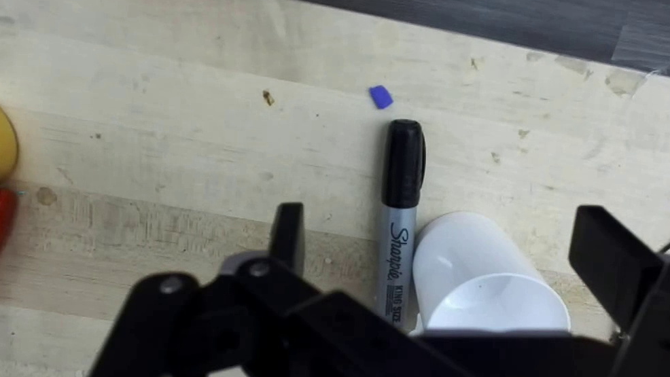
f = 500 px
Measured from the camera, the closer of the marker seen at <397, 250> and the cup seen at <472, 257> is the cup.
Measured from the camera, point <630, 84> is 28.6 centimetres away.
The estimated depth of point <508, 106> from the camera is 29.1 centimetres.
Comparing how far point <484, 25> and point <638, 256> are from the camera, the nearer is point <638, 256>.
